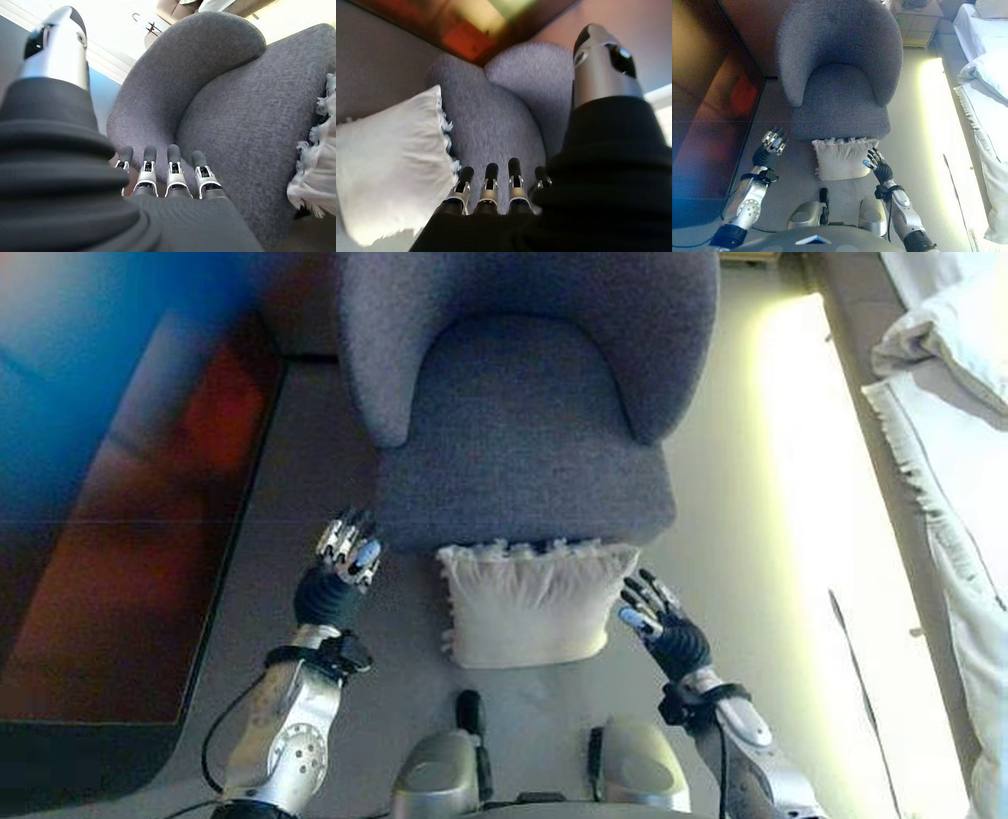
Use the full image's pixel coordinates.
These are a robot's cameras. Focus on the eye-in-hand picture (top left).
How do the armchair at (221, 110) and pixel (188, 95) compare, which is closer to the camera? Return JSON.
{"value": "armchair at (221, 110)"}

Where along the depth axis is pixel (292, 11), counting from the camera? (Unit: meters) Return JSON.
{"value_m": 1.152}

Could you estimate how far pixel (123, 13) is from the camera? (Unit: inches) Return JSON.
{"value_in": 68.9}

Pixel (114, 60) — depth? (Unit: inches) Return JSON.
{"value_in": 71.7}

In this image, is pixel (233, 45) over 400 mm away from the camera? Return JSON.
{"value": true}

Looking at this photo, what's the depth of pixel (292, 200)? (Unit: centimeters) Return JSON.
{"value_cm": 36.2}

